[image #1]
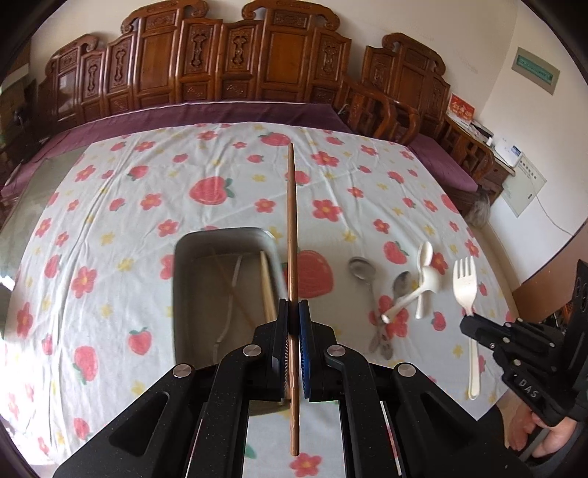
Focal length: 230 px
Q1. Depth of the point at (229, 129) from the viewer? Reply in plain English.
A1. The camera is 0.526 m from the point at (229, 129).

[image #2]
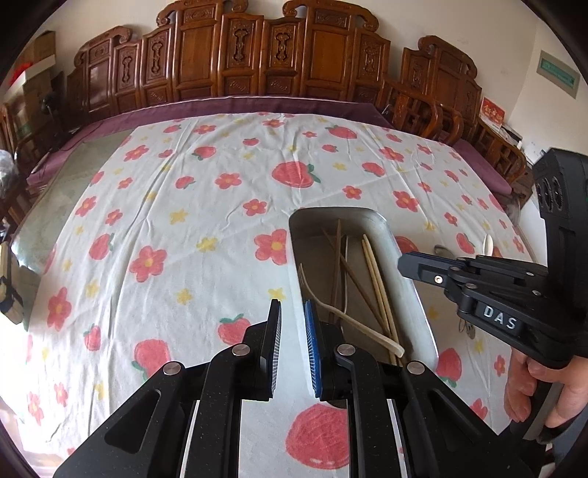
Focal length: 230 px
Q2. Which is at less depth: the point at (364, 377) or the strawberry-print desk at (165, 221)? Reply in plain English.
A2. Going with the point at (364, 377).

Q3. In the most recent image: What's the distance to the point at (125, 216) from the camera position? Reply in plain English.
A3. It's roughly 0.290 m from the lens.

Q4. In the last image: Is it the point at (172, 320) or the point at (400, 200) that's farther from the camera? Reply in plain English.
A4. The point at (400, 200), I'd say.

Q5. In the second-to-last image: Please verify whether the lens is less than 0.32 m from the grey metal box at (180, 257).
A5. Yes.

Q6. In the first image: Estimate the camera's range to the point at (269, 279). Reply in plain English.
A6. Close to 0.288 m.

